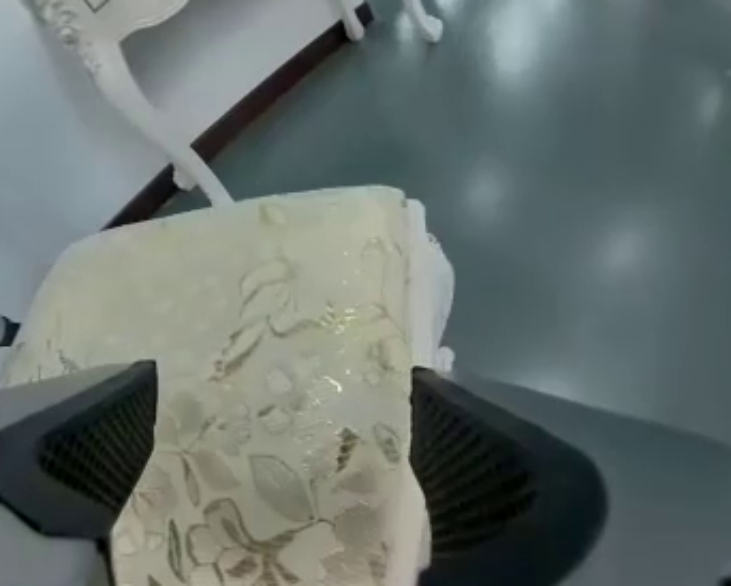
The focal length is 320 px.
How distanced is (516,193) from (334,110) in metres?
0.608

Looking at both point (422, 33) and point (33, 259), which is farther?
point (422, 33)

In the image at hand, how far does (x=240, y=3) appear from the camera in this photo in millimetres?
706

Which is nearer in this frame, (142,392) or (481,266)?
(142,392)

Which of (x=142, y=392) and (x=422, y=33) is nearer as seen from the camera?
(x=142, y=392)

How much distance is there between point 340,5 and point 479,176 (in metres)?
0.948

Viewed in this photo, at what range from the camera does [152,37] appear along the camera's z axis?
586 mm

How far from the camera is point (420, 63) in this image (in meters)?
0.915

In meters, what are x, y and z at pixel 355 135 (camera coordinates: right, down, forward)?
(-0.012, -0.433, 0.842)

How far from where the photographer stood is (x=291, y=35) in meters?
0.910

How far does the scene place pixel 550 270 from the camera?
584 millimetres

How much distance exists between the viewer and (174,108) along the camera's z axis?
0.764 metres

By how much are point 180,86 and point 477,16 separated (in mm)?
1125

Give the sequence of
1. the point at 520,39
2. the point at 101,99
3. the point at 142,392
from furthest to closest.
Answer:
the point at 520,39 → the point at 101,99 → the point at 142,392

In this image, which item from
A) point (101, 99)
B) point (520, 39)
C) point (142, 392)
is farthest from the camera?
point (520, 39)

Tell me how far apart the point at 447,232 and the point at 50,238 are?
3.799 ft

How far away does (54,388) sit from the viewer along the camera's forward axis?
0.053 meters

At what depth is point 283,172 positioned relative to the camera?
84.7cm

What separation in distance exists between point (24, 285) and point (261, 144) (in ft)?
3.175

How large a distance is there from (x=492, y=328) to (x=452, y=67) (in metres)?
0.792

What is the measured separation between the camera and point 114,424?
0.206 ft

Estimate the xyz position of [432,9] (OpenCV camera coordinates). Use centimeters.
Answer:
(35.9, -113.0, 105.0)

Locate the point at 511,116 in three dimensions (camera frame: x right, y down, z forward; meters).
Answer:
(0.388, -0.411, 0.733)
